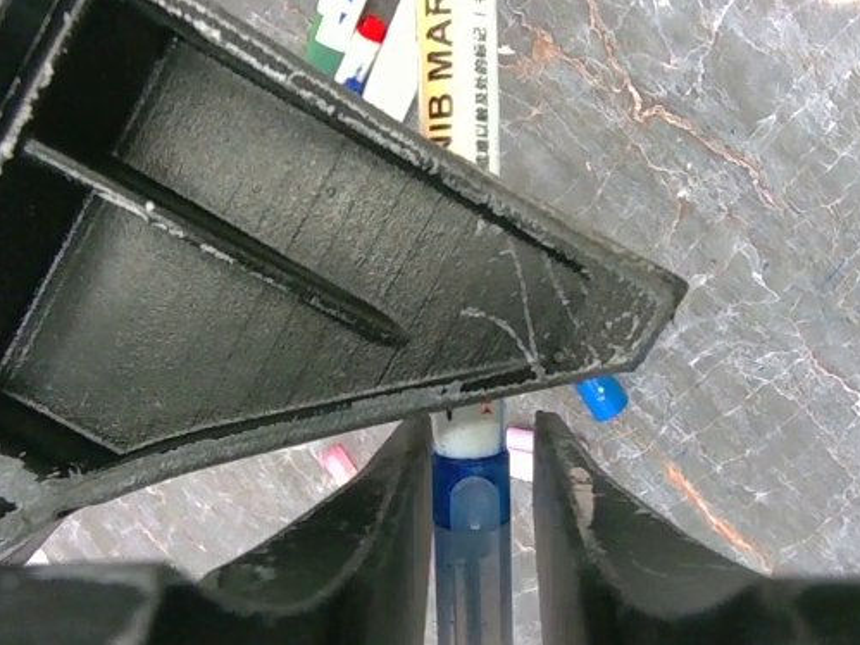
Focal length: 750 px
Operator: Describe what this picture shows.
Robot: A marker with a translucent blue cap sits between dark gripper fingers, partly hidden by a large black ribbed part, with other pens or markers lying around it.
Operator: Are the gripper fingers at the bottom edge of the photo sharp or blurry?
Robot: Blurry
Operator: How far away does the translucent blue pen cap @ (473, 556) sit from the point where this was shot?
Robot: 12.9 cm.
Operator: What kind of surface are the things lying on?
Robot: They are on a grey, marble-patterned surface with white and rusty-brown veins.
